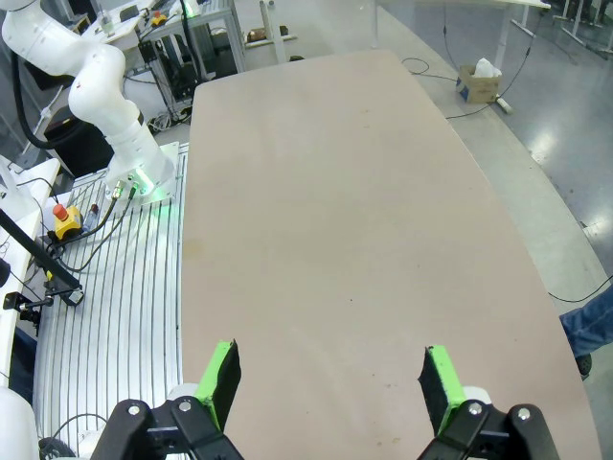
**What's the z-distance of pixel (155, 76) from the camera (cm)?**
It's about 212.5 cm away.

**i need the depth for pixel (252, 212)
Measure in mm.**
Its depth is about 639 mm.

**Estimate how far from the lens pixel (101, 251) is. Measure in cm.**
That's 80.4 cm.

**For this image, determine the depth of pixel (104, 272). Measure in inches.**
That's 30.1 in.

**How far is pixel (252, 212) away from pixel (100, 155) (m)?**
2.023 m

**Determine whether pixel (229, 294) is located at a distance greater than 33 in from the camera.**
No.

